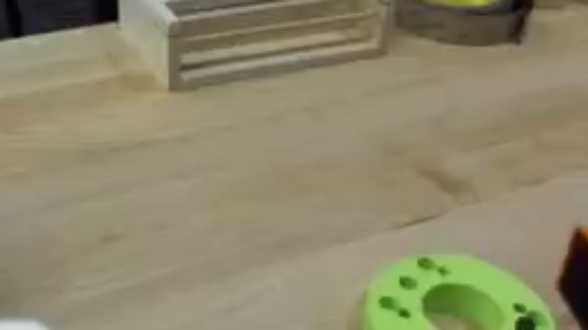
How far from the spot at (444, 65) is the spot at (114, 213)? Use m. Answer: 0.309 m
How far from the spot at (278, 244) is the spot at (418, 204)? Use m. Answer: 0.095 m
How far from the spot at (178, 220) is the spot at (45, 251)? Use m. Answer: 0.077 m
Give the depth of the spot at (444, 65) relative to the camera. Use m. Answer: 0.648 m
